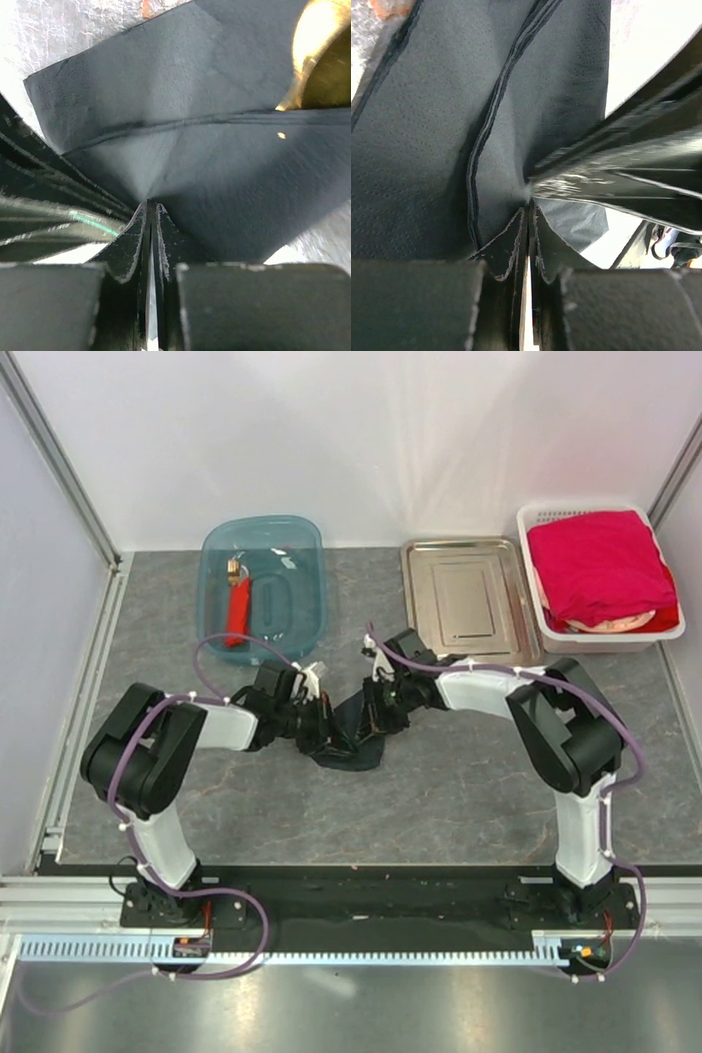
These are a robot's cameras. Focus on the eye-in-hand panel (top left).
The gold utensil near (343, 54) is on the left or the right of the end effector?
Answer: right
